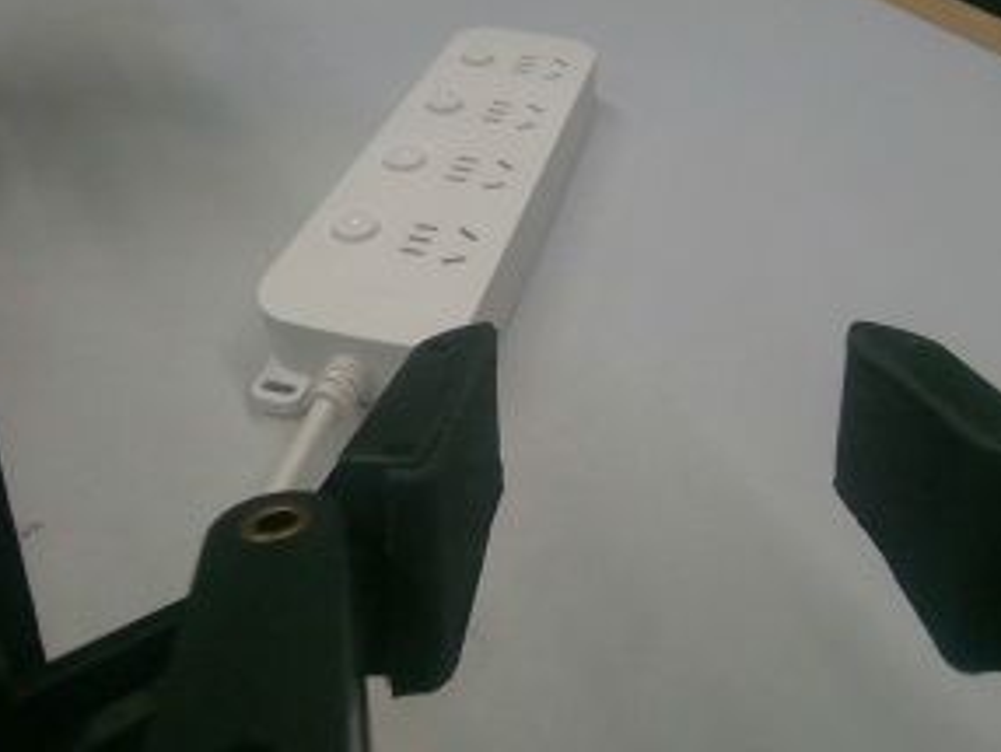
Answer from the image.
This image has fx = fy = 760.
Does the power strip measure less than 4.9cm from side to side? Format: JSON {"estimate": false}
